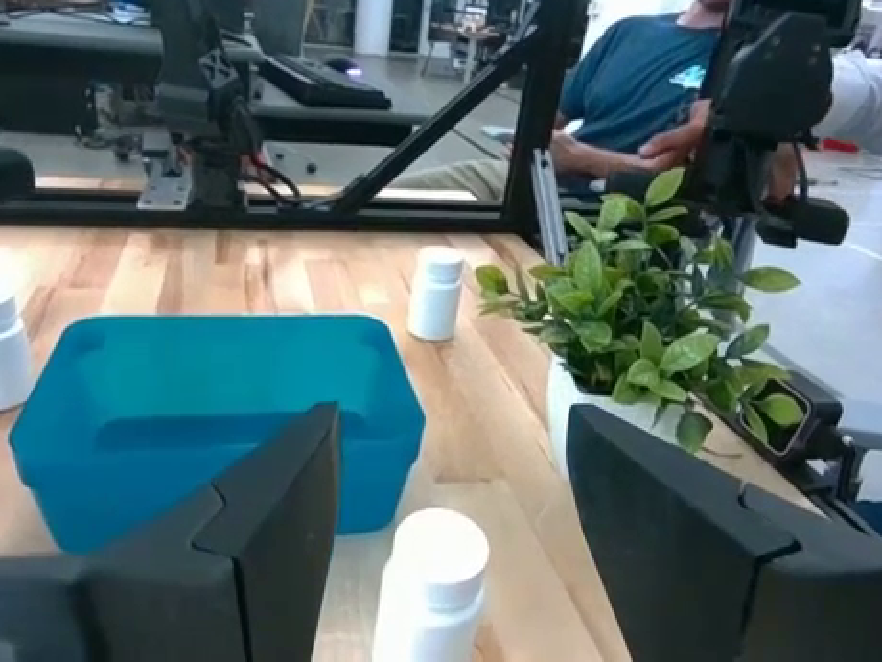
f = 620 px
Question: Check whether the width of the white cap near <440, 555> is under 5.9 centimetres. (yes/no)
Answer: yes

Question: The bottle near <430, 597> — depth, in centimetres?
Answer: 22.3 centimetres

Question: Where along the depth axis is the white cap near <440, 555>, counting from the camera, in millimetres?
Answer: 228 millimetres

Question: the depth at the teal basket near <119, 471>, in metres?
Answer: 0.270 metres

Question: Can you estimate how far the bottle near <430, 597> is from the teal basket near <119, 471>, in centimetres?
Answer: 14.5 centimetres

